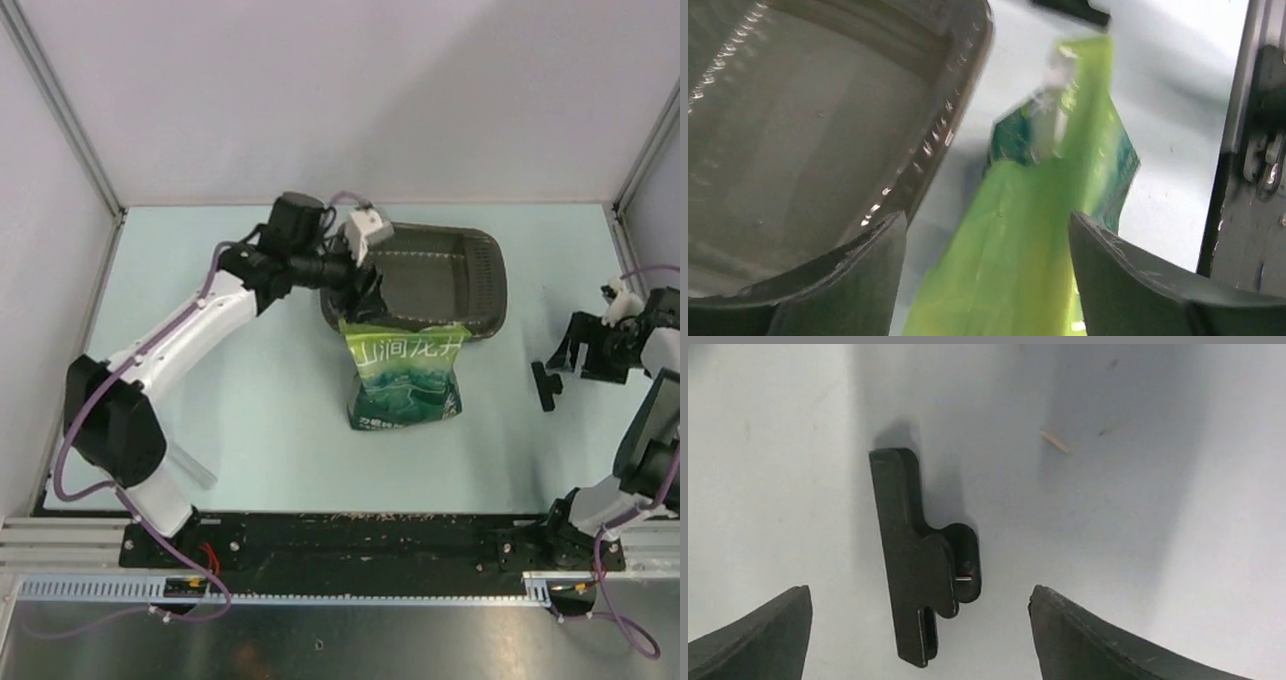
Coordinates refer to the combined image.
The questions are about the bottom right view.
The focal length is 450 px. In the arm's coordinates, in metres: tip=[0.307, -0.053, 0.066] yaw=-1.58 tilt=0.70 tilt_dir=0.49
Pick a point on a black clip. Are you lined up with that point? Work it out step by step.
Black clip: pixel (922, 559)
Spot straight below the gripper: (955, 562)
Error right in the picture ≈ -0.015 m
Error up in the picture ≈ 0.000 m
Picture right, in the arm's axes = (cos(yaw), sin(yaw)) = (cos(-1.58), sin(-1.58)) = (-0.009, -1.000)
Picture up, in the arm's axes = (-sin(yaw), cos(yaw)) = (1.000, -0.009)
Move = error right × picture right + error up × picture up = -0.015 × (-0.009, -1.000) + 0.000 × (1.000, -0.009) = (0.000, 0.015) m
Goal = tip + move = (0.307, -0.053) + (0.000, 0.015) = (0.307, -0.038) m
Distance to move = √(0.000² + 0.015²) = 0.015 m
Lined up (within 0.02 m)? 0.015 < 0.02, so yes
